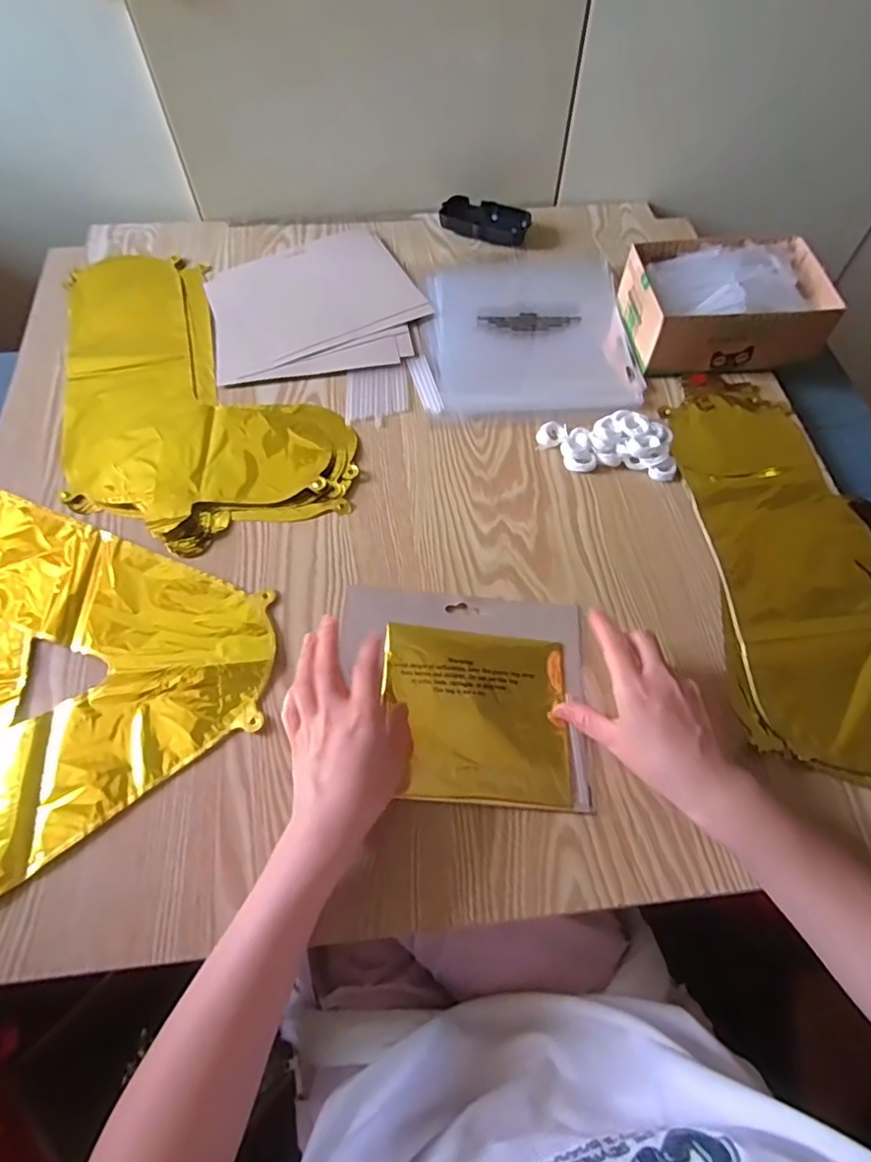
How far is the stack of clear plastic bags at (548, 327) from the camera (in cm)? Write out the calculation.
Edge pixels: (429, 347), (630, 347)
Physical size ≈ 21.8 cm
Apparent size = 630 − 429 = 201 px
Focal length ≈ 590 px
Distance = focal length × physical size ÷ apparent size = 590 × 21.8 ÷ 201 = 64.0 cm
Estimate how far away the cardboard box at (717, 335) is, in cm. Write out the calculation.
Edge pixels: (619, 311), (843, 301)
Physical size ≈ 23.0 cm
Apparent size = √((843 − 619)² + (311 − 301)²) = 224 px
Distance = focal length × physical size ÷ apparent size = 590 × 23.0 ÷ 224 = 60.6 cm
